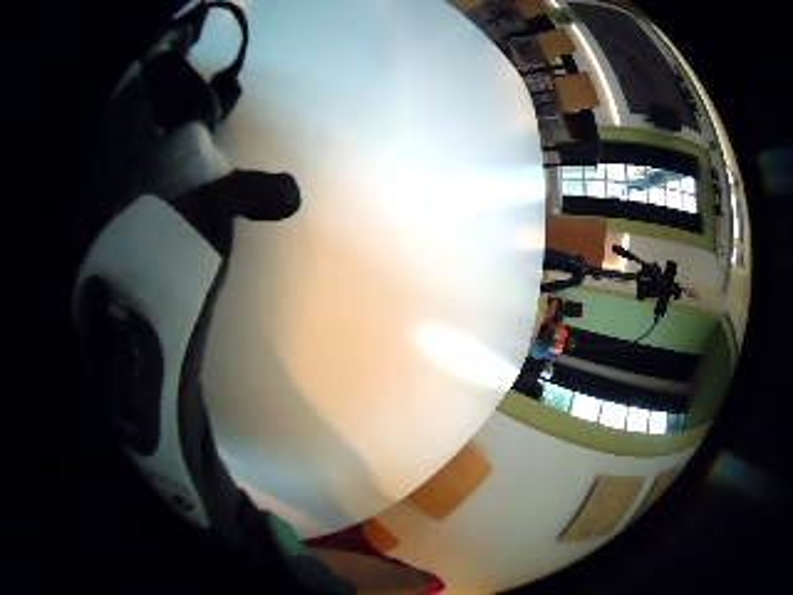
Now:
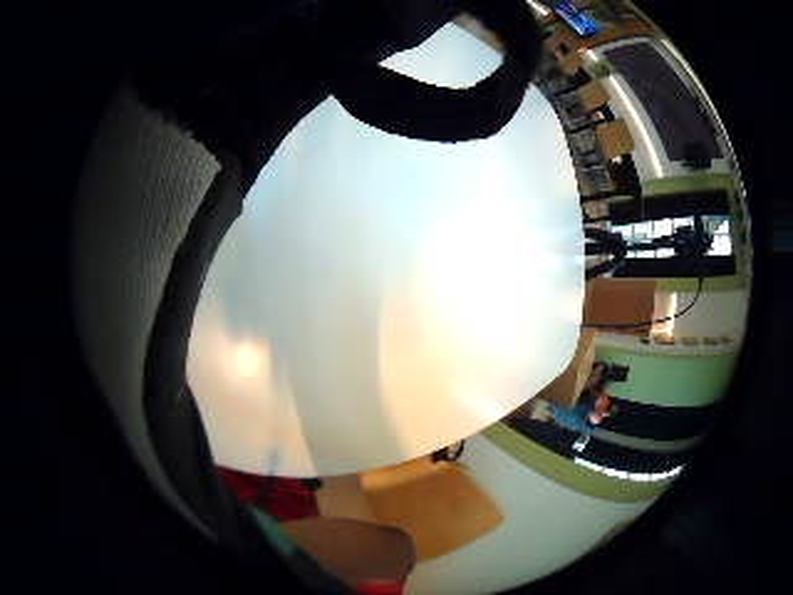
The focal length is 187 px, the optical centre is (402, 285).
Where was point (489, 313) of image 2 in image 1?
[440, 429]
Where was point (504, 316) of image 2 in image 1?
[454, 417]
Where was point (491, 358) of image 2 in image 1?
[446, 438]
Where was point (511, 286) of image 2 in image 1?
[461, 399]
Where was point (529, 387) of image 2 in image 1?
[481, 421]
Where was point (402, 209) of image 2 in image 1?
[351, 451]
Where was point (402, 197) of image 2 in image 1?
[346, 446]
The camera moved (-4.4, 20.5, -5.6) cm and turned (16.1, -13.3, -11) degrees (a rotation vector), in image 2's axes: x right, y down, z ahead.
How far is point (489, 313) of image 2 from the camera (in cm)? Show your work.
Match in image 1: (440, 429)
Lens distortion: too large to triangulate
Depth by eye ≈ 18.0 cm
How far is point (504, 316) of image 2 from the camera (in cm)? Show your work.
Match in image 1: (454, 417)
Lens distortion: too large to triangulate
Depth by eye ≈ 19.1 cm
